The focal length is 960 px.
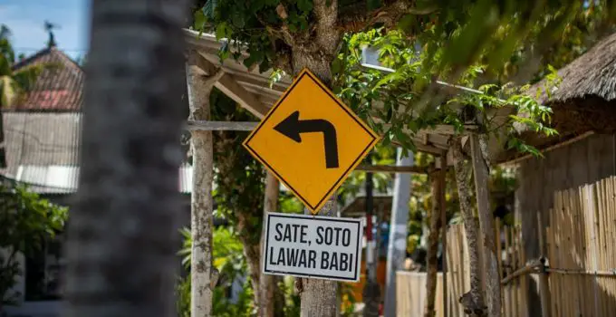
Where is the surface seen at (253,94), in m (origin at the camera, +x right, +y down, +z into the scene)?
(-0.65, -0.76, 11.43)

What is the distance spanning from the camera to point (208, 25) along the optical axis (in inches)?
321

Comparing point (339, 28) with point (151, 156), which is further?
point (339, 28)

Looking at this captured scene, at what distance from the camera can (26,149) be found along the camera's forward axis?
80.2ft

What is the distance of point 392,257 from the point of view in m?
17.3

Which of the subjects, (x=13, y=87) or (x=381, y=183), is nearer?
(x=13, y=87)

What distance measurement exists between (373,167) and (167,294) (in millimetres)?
8765

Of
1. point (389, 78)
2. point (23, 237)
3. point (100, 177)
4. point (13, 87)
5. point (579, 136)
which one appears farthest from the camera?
point (23, 237)

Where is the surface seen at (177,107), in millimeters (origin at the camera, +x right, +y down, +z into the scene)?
(-398, -155, 2920)

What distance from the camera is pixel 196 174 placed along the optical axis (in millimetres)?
9648

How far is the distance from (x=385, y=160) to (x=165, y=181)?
71.5 ft

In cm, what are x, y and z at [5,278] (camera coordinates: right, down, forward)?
(-644, 256, 2050)

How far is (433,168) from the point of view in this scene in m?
12.0

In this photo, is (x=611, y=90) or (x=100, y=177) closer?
(x=100, y=177)

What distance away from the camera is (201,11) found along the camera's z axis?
7383mm

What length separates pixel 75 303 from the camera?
2.68 meters

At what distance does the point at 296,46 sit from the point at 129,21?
174 inches

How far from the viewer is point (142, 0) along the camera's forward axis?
9.30 feet

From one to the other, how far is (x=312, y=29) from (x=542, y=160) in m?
7.80

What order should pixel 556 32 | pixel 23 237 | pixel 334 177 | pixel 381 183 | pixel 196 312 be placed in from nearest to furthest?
pixel 556 32
pixel 334 177
pixel 196 312
pixel 23 237
pixel 381 183

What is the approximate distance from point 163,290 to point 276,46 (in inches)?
194

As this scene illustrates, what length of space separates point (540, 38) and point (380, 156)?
20.2 m

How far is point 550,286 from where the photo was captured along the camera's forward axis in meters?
10.1
